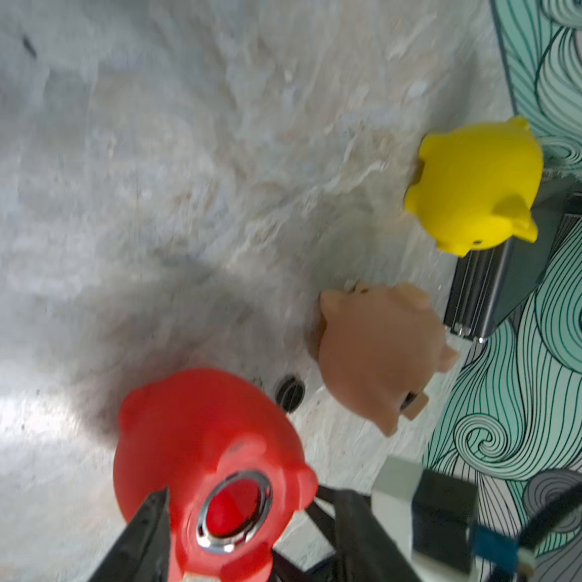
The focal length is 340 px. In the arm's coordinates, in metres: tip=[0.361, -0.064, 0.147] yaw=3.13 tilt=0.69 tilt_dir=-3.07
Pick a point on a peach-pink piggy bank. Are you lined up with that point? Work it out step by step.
Peach-pink piggy bank: pixel (378, 352)
Going straight down, the gripper lands at: (95, 324)
Offset right in the image ≈ 0.189 m
Offset up in the image ≈ -0.058 m
Image right, in the arm's axes = (cos(yaw), sin(yaw)) = (cos(3.13), sin(3.13)) = (-1.000, 0.012)
Image up, in the arm's axes = (-sin(yaw), cos(yaw)) = (-0.012, -1.000)
Move = offset right × image right + offset up × image up = 0.189 × (-1.000, 0.012) + (-0.058) × (-0.012, -1.000) = (-0.188, 0.060) m
New position = tip + move = (0.361, -0.064) + (-0.188, 0.060) = (0.173, -0.004) m
Length of the move = √((-0.188)² + 0.060²) = 0.197 m
Lined up (within 0.02 m)? 0.197 ≥ 0.02, so no
